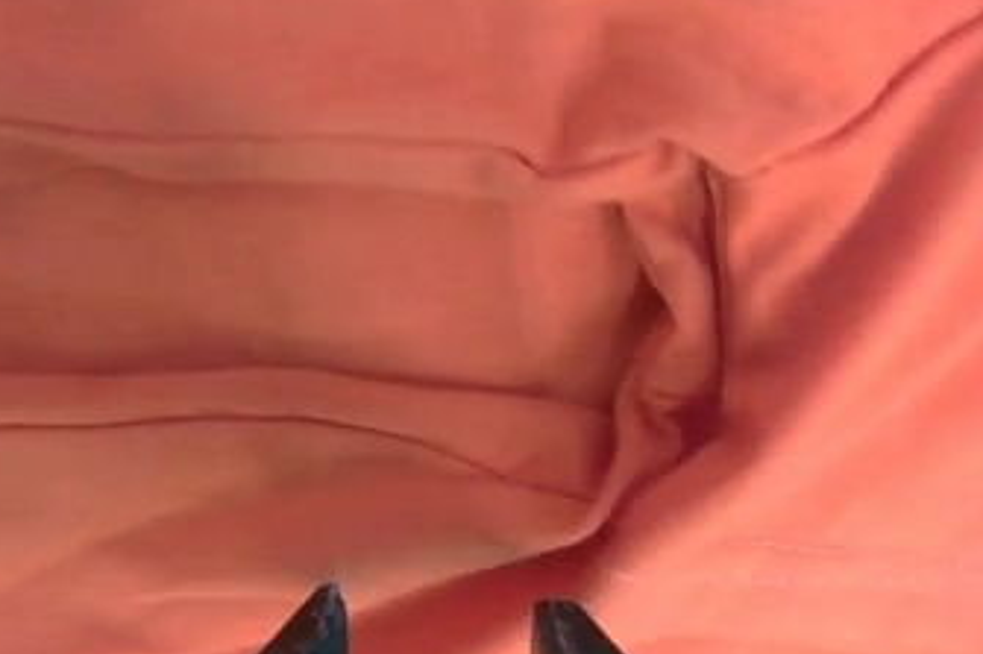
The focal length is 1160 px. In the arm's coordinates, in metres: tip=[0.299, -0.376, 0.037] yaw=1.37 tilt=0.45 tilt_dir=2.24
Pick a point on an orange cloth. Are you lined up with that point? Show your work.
Orange cloth: at (799, 218)
Where the gripper would land: (420, 568)
Gap right in the picture ≈ 0.052 m
Gap up in the picture ≈ 0.046 m
Picture right, in the arm's axes = (cos(yaw), sin(yaw)) = (cos(1.37), sin(1.37)) = (0.199, 0.980)
Picture up, in the arm's axes = (-sin(yaw), cos(yaw)) = (-0.980, 0.199)
Move = gap right × picture right + gap up × picture up = 0.052 × (0.199, 0.980) + 0.046 × (-0.980, 0.199) = (-0.035, 0.060) m
Target = tip + move = (0.299, -0.376) + (-0.035, 0.060) = (0.264, -0.316) m
Distance to move = √((-0.035)² + 0.060²) = 0.069 m
Lined up (within 0.02 m)? 0.069 ≥ 0.02, so no
